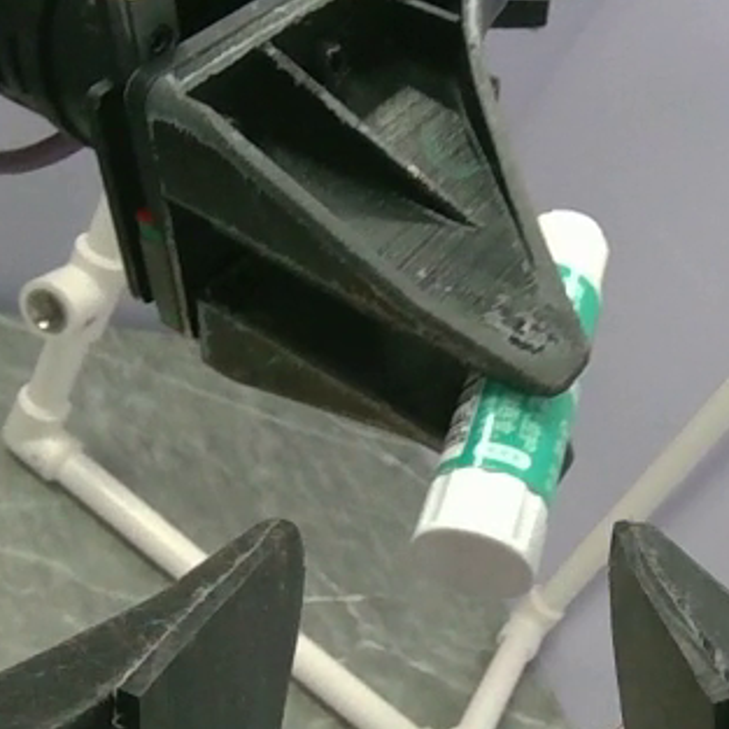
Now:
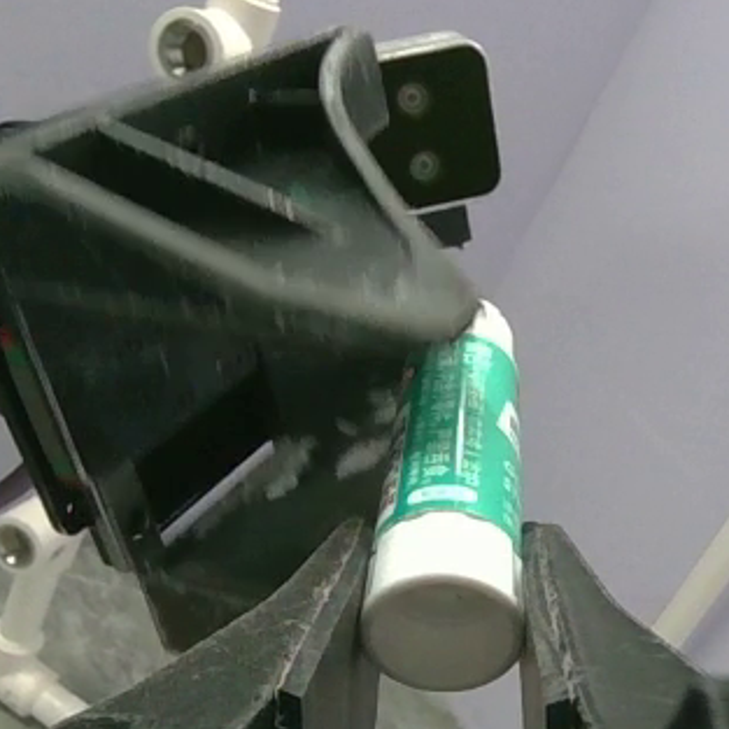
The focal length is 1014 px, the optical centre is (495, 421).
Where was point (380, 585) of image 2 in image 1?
moved
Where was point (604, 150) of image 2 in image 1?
out of view
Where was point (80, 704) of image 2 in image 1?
[104, 474]
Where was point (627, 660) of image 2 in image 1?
on the gripper
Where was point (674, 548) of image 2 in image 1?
[694, 376]
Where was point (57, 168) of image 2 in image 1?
moved
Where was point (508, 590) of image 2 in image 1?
moved
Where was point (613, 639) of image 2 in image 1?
on the gripper
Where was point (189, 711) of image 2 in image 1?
on the gripper
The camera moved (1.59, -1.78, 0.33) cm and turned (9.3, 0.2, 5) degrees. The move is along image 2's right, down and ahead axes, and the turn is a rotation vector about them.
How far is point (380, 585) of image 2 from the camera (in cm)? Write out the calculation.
Same point in image 1: it moved, so can't triangulate
Depth by eye ≈ 11.7 cm
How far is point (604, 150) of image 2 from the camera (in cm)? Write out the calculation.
Same point in image 1: out of view, so can't triangulate
Depth by eye ≈ 85.2 cm
